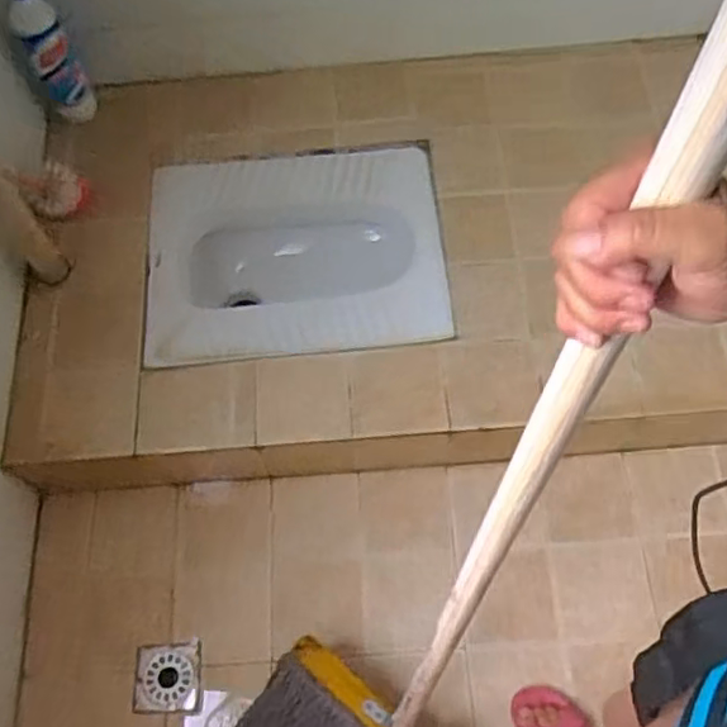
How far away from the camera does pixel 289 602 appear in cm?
121.6

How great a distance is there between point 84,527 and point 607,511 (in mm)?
845

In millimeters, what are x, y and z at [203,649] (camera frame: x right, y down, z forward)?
(-253, 451, 1150)

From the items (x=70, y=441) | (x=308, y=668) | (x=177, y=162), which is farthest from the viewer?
(x=177, y=162)

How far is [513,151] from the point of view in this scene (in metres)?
1.37

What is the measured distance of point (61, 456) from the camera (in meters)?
1.12

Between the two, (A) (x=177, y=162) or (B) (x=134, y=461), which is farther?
(A) (x=177, y=162)

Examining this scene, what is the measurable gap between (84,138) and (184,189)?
183 mm

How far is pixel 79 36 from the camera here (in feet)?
4.70

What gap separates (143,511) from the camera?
4.020ft

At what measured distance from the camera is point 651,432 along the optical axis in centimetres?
120.6

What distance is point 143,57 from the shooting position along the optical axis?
148.0 cm

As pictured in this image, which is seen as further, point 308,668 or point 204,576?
point 204,576

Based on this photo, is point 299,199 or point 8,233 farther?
point 299,199

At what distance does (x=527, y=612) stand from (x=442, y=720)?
0.680ft

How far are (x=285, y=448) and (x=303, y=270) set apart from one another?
41.1cm

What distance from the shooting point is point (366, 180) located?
1408 mm

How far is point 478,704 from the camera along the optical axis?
1.06 meters

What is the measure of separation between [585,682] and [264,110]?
112.6 cm

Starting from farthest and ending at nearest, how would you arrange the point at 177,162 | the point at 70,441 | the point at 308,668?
the point at 177,162 > the point at 70,441 > the point at 308,668

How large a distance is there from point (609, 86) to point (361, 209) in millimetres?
483

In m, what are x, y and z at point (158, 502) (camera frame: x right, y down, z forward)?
(-0.341, 0.232, 1.233)

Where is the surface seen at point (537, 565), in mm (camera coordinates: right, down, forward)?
(272, 315, 1140)
